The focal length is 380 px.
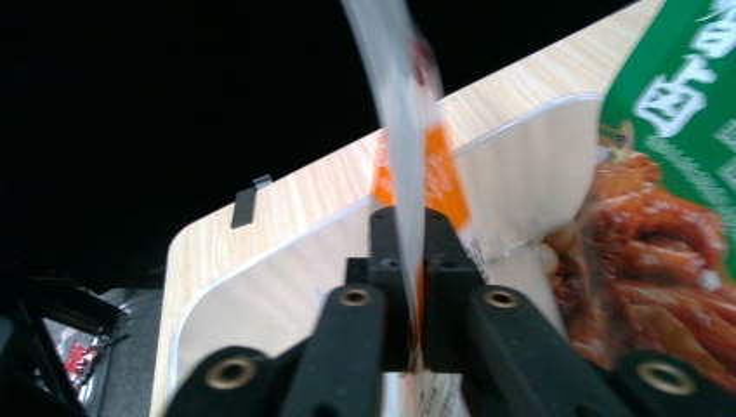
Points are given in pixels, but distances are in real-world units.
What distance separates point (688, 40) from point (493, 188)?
9.9 cm

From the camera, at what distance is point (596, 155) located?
0.178m

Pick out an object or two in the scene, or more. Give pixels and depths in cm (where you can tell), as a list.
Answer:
- container wall (287, 287): 20.4 cm
- bag (405, 131)

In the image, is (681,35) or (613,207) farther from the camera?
(613,207)

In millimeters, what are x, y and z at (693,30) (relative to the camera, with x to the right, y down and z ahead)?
(113, -61, 130)

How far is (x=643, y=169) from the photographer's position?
5.74 inches

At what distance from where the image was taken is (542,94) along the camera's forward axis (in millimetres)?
315

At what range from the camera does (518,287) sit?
8.83 inches

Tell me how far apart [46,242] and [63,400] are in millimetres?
730

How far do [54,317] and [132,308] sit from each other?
0.205 metres

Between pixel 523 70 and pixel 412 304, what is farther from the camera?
pixel 523 70

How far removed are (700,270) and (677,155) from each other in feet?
0.135

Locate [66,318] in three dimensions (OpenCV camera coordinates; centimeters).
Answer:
(-89.0, 32.7, 110.8)

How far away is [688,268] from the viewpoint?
0.396ft

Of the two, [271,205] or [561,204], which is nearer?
[561,204]

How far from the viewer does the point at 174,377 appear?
16.6 cm

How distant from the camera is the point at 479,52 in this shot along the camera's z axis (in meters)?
0.882

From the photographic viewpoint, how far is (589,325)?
0.583 ft
